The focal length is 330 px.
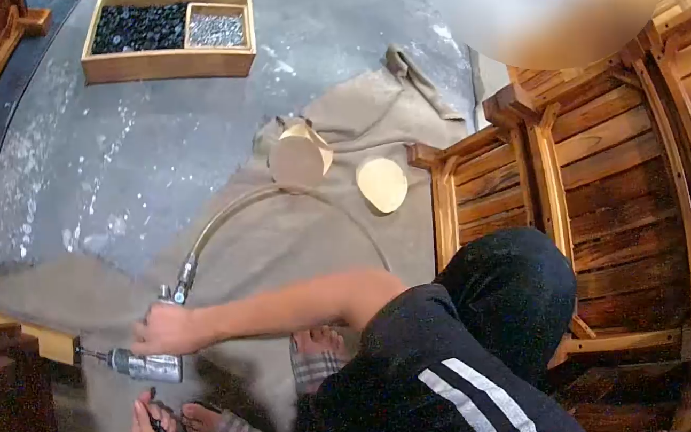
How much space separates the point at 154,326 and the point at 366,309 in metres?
0.316

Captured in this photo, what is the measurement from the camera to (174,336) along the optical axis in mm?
405

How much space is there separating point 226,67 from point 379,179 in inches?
15.95

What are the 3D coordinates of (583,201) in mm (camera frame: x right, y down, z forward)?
(434, -17, 485)

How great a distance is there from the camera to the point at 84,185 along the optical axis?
445mm

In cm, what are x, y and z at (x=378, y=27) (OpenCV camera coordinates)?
(9.9, -58.8, 90.2)

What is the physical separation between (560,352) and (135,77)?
3.036ft

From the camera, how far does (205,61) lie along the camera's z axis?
1.834 ft

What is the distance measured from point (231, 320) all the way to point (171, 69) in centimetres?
48.5

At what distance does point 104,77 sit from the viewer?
0.472m

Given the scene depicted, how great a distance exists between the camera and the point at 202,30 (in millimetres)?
566

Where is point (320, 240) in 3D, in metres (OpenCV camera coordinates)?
(-0.049, 0.048, 0.644)

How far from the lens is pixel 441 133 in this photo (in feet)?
2.925

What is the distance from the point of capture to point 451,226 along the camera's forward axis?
78.1cm

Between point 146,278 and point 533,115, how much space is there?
2.515 feet

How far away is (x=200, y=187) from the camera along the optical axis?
21.93 inches

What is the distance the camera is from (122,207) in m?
0.482
